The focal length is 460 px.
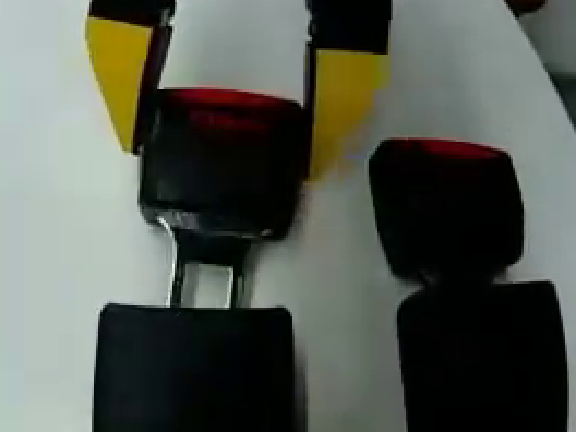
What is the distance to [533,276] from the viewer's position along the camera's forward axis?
6.74 inches

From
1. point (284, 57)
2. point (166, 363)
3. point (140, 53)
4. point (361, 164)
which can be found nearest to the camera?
point (166, 363)

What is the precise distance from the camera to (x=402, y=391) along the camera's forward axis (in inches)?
5.52

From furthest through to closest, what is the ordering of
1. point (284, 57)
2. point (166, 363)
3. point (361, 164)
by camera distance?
point (284, 57), point (361, 164), point (166, 363)

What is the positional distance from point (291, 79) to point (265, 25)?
0.038 metres

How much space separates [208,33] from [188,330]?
0.144 m

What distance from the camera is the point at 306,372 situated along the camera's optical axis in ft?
0.451

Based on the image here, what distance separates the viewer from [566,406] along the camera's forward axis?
11.8cm

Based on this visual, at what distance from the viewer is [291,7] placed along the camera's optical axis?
218 millimetres

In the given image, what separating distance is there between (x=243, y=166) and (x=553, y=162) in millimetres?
159

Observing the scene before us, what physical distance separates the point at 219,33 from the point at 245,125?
7.5 cm

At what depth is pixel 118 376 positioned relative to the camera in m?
0.100

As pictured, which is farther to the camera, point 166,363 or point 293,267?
point 293,267

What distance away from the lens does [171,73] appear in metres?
0.184

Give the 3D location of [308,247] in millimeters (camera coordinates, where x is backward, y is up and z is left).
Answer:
(-157, -11, -7)

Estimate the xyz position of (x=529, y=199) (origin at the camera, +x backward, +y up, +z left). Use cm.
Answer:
(-18.9, 1.0, -10.9)

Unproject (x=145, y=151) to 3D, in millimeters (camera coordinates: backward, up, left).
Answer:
(-149, 22, 47)

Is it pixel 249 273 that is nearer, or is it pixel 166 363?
pixel 166 363

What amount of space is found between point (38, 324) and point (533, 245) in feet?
0.629

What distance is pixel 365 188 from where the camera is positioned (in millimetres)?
173

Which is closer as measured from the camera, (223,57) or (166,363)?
(166,363)

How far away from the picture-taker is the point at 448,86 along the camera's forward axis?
0.211m
